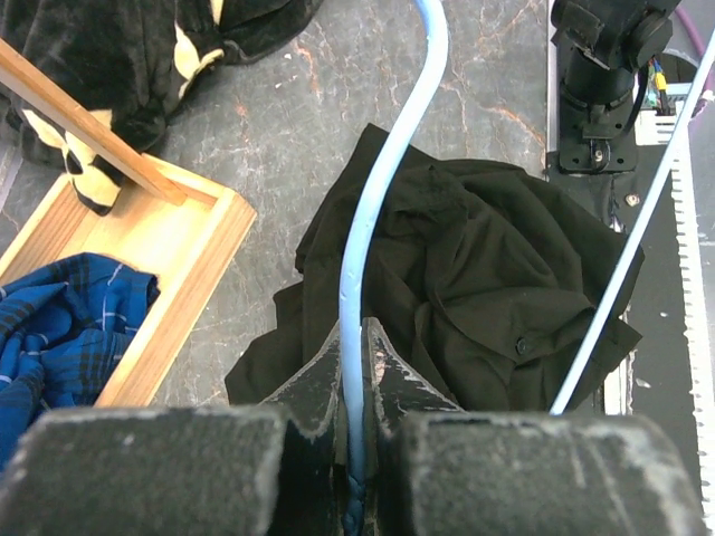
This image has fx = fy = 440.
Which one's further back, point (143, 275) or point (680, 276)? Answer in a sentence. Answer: Point (143, 275) is the more distant one.
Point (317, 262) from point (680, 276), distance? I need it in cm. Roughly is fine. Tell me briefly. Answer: 32 cm or so.
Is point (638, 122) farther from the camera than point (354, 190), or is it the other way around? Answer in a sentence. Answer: Point (638, 122) is further.
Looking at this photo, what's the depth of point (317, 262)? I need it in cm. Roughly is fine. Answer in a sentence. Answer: The depth is 35 cm.
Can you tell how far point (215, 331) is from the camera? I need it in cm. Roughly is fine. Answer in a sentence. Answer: It's about 46 cm away.
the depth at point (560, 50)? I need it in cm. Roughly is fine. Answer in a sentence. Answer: It's 48 cm away.
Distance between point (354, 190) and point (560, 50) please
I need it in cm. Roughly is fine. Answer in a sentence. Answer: The distance is about 32 cm.
